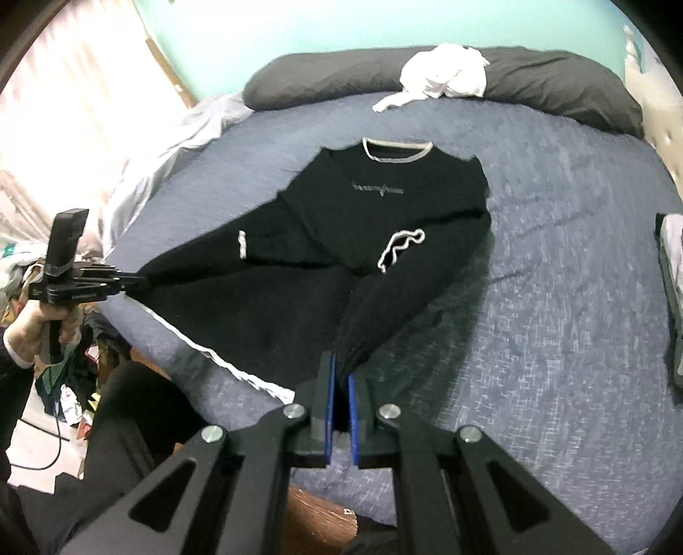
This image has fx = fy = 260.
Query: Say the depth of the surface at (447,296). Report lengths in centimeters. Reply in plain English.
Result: In this image, the depth of the surface at (447,296) is roughly 34 centimeters.
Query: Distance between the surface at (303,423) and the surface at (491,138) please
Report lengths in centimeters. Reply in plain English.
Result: The direct distance between the surface at (303,423) and the surface at (491,138) works out to 75 centimeters.
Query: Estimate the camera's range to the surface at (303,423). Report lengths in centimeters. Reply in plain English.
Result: The surface at (303,423) appears at a camera distance of 8 centimeters.
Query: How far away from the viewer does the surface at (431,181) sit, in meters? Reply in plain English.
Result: Along the camera's viewing axis, the surface at (431,181) is 0.44 meters out.
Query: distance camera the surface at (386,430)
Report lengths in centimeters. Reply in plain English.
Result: The surface at (386,430) has a depth from the camera of 7 centimeters.
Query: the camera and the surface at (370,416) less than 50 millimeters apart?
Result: no
